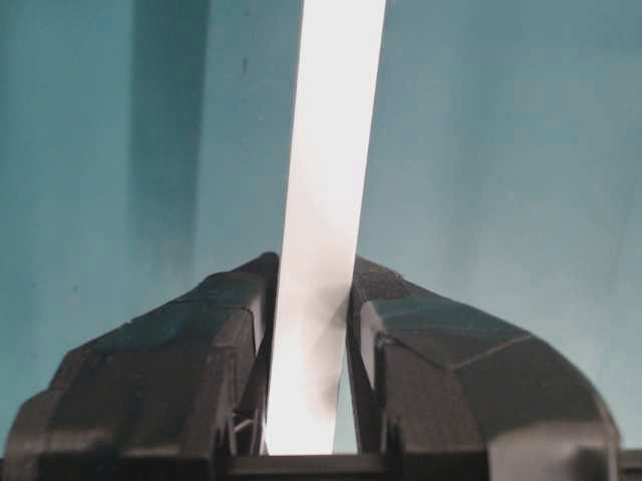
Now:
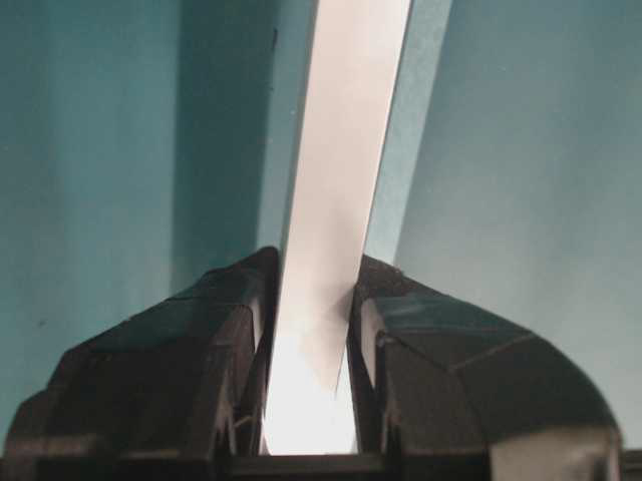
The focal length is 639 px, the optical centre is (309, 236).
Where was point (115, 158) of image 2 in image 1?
[142, 162]
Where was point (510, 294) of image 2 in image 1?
[435, 254]
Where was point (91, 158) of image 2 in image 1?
[125, 162]
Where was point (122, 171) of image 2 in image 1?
[146, 171]
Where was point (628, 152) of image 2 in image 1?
[504, 141]
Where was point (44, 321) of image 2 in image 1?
[85, 293]
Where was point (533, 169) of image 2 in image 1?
[439, 157]
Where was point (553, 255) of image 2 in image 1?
[463, 222]
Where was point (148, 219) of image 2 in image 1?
[165, 208]
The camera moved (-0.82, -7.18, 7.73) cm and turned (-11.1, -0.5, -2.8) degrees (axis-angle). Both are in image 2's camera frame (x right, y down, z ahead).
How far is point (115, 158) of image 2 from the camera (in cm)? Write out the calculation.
In image 1: (142, 162)
Lens distortion: small
Corrected for the turn = (142, 162) rotated by (11.1, 0.5, 2.8) degrees = (148, 24)
Parallax in y = 24 - 158 = -134 px
Pixels from centre = 24 - 236 = -212 px
Depth = (focal length * move down - pixels from centre * move ahead) / parallax = (639 * (-7.18) - (-212) * 7.73) / (-134) = (-4588.02 - (-1638.76)) / (-134) = -2949.26 / (-134) = 22.0 cm
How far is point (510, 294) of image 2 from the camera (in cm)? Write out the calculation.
In image 1: (435, 254)
Lens distortion: small
Corrected for the turn = (435, 254) rotated by (11.1, 0.5, 2.8) degrees = (444, 136)
Parallax in y = 136 - 294 = -158 px
Pixels from centre = 136 - 236 = -100 px
Depth = (focal length * move down - pixels from centre * move ahead) / parallax = (639 * (-7.18) - (-100) * 7.73) / (-158) = (-4588.02 - (-773)) / (-158) = -3815.02 / (-158) = 24.1 cm
